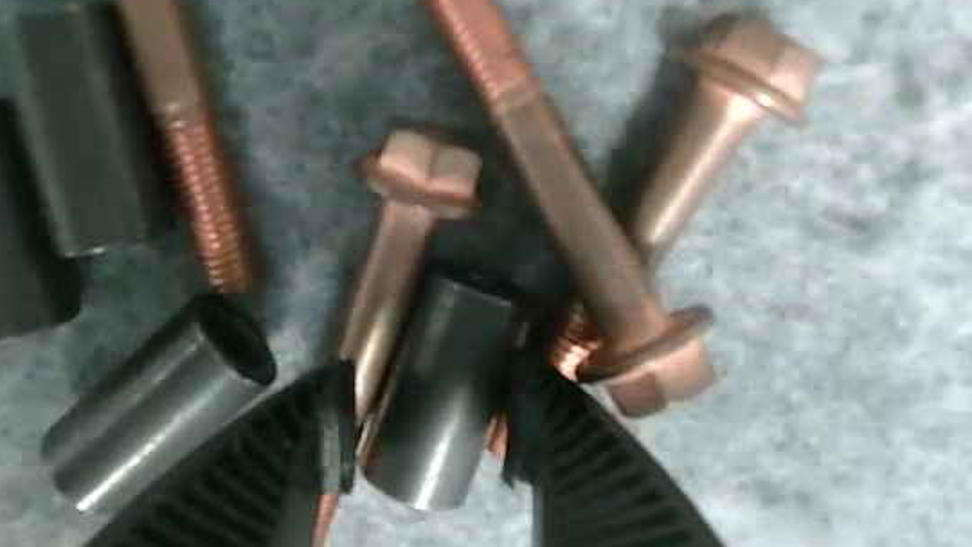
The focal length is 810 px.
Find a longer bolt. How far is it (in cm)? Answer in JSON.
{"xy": [422, 173], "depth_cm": 11.2}
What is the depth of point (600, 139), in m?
0.121
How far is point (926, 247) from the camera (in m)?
0.123
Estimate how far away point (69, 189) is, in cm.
11.3
